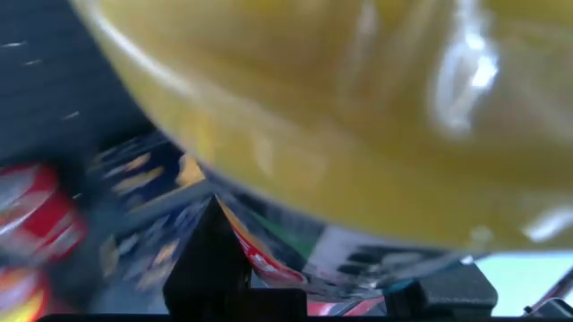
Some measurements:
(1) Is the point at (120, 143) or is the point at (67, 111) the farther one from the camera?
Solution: The point at (120, 143)
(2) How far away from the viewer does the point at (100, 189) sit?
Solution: About 389 millimeters
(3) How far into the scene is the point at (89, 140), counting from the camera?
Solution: About 384 millimeters
